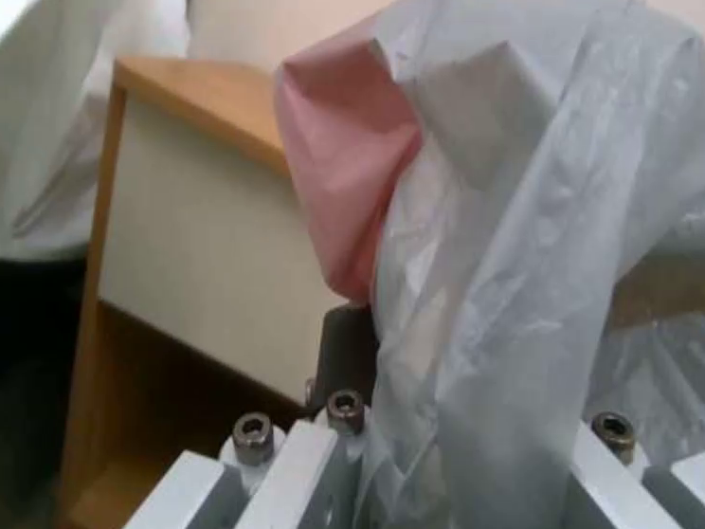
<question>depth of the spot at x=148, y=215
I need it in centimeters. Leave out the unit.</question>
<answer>38.9</answer>
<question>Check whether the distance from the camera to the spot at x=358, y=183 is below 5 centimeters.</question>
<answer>No.</answer>
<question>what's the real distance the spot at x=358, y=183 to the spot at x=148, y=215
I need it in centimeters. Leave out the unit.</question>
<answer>32.7</answer>
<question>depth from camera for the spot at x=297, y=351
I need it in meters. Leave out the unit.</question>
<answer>0.402</answer>
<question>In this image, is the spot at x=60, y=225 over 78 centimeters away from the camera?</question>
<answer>No.</answer>
